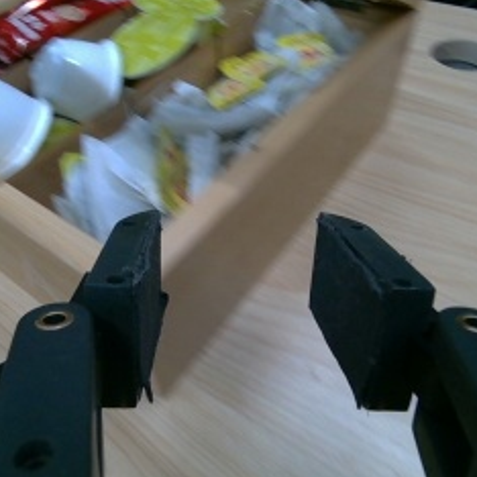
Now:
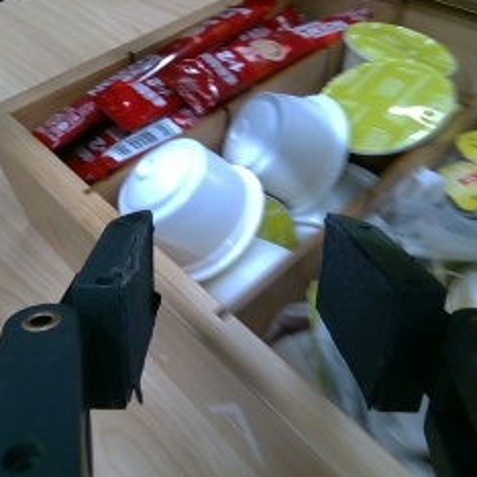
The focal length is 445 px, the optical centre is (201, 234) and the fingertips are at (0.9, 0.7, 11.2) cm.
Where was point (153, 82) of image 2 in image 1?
out of view
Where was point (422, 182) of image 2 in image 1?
[179, 92]
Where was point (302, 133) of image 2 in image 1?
[82, 65]
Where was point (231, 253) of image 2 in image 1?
[22, 153]
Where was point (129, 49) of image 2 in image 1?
out of view
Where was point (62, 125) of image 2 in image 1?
out of view
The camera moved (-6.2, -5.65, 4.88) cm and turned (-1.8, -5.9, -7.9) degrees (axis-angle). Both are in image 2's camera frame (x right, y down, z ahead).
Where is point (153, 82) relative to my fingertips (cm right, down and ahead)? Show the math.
Same point in image 1: out of view, so can't triangulate
Depth: about 19.6 cm
Right of the camera = (x - centre x) * depth / focal length = (153 - 201) * 19.6 / 445 = -2.1 cm
Down from the camera = (y - centre y) * depth / focal length = (82 - 234) * 19.6 / 445 = -6.7 cm
From the fingertips = (right, down, depth) - fingertips = (-2.1, -6.7, 19.6) - (0.9, 0.7, 11.2) = (-3.0, -7.4, 8.4) cm
Would the fingertips close on that exact spot? no
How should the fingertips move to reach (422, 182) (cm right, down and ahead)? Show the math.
Same point in image 1: (179, 92)
Lens distortion: small
With the camera's turn undone = (179, 92) rotated by (1.8, 5.9, 7.9) degrees = (246, 78)
Parallax in x = 246 - 422 = -176 px
Pixels from centre = 246 - 201 = 45 px
Depth = (focal length * move right - pixels from centre * move ahead) / parallax = (445 * (-6.2) - 45 * 4.88) / (-176) = (-2759 - 219.6) / (-176) = -2978.6 / (-176) = 16.9 cm
Right of the camera = (x - centre x) * depth / focal length = (422 - 201) * 16.9 / 445 = 8.4 cm
Down from the camera = (y - centre y) * depth / focal length = (182 - 234) * 16.9 / 445 = -2.0 cm
From the fingertips = (right, down, depth) - fingertips = (8.4, -2.0, 16.9) - (0.9, 0.7, 11.2) = (7.5, -2.7, 5.7) cm
Would the fingertips close on that exact spot? no
